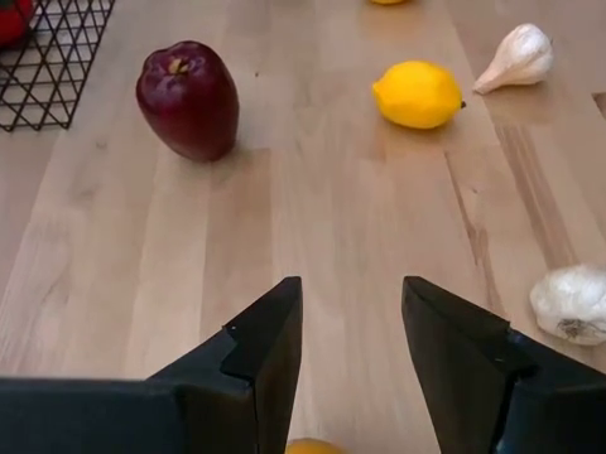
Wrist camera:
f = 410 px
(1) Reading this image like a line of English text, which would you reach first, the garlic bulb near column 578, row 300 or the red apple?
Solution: The red apple.
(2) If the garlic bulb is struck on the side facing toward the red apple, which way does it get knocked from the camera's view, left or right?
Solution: Right.
